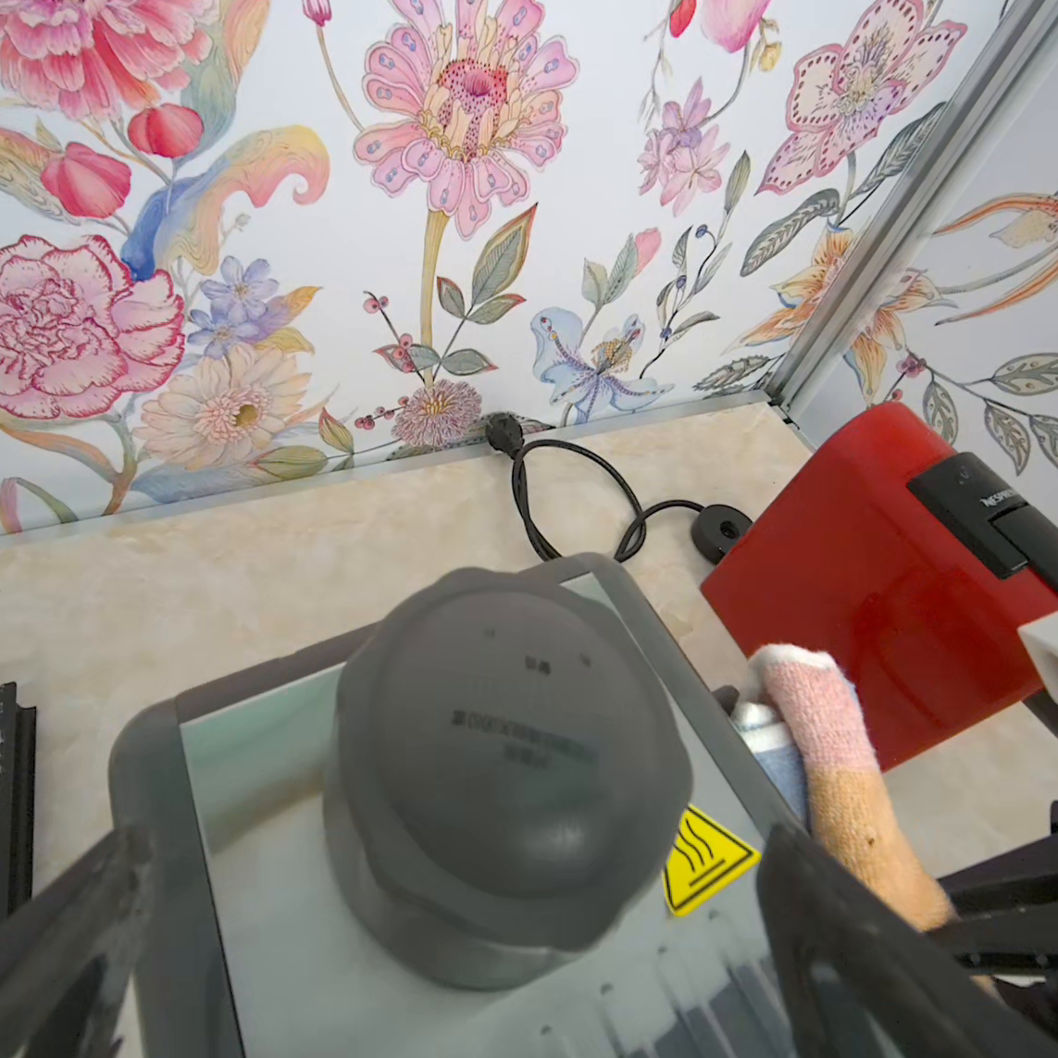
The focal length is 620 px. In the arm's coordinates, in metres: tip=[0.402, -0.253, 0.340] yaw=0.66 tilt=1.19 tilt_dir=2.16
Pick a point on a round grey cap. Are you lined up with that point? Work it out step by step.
Round grey cap: pixel (500, 787)
Where the gripper would land if it went straight down: (444, 885)
Error right in the image ≈ 0.008 m
Error up in the image ≈ 0.014 m
Image right, in the arm's axes = (cos(yaw), sin(yaw)) = (cos(0.66), sin(0.66)) = (0.790, 0.613)
Image up, in the arm's axes = (-sin(yaw), cos(yaw)) = (-0.613, 0.790)
Move = error right × image right + error up × image up = 0.008 × (0.790, 0.613) + 0.014 × (-0.613, 0.790) = (-0.002, 0.016) m
Target = tip + move = (0.402, -0.253) + (-0.002, 0.016) = (0.400, -0.237) m
Length of the move = √((-0.002)² + 0.016²) = 0.016 m
Lined up (within 0.02 m)? 0.016 < 0.02, so yes
